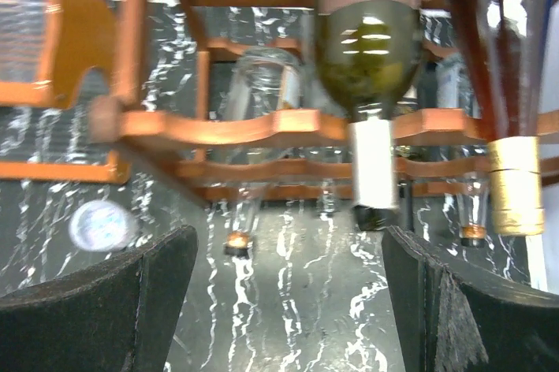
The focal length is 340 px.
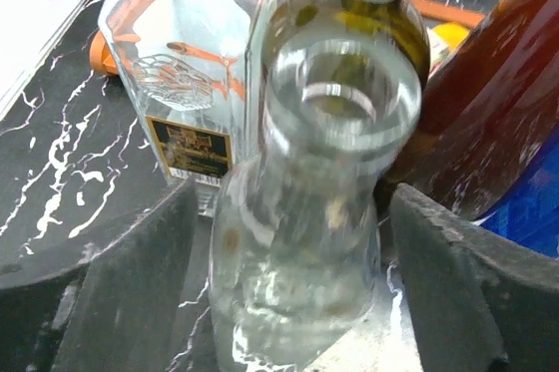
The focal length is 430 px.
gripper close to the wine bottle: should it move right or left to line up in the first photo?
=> Right.
